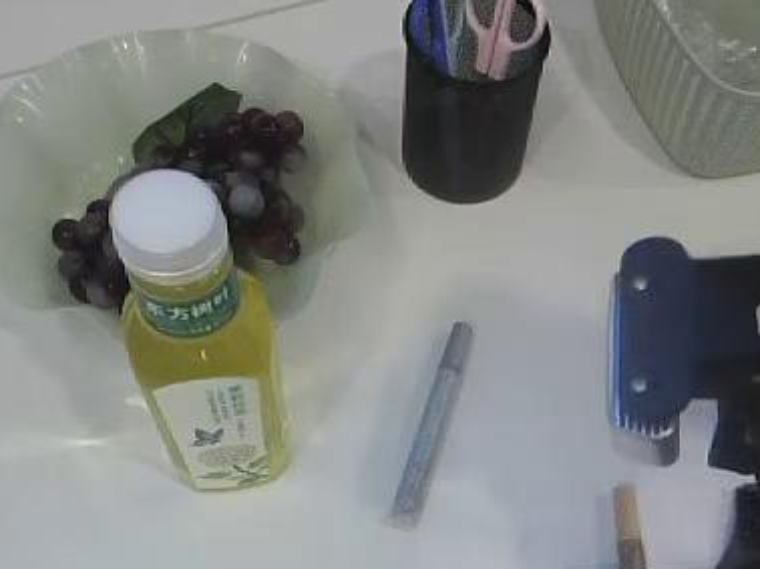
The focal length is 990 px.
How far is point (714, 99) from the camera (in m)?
0.581
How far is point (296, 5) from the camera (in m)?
0.689
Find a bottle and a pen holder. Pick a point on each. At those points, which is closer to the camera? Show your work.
Bottle: at (196, 316), depth ≈ 39.0 cm
Pen holder: at (469, 121), depth ≈ 56.1 cm
Compare the depths: 39.0 < 56.1
Answer: bottle
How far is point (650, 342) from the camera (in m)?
0.381
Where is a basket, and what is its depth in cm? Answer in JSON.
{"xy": [750, 65], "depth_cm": 67.2}
